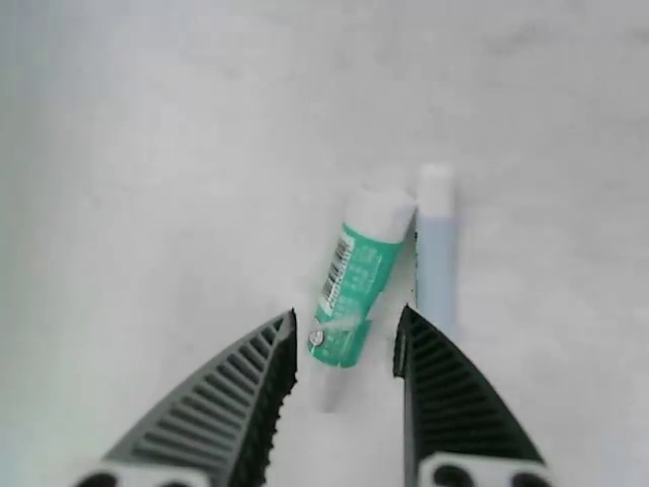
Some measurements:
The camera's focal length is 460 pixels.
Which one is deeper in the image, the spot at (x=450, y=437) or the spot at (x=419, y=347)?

the spot at (x=419, y=347)

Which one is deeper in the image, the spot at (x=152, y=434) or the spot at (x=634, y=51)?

the spot at (x=634, y=51)

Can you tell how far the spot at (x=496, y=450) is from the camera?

85 mm

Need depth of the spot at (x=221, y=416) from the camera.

93 mm

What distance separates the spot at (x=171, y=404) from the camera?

96 mm

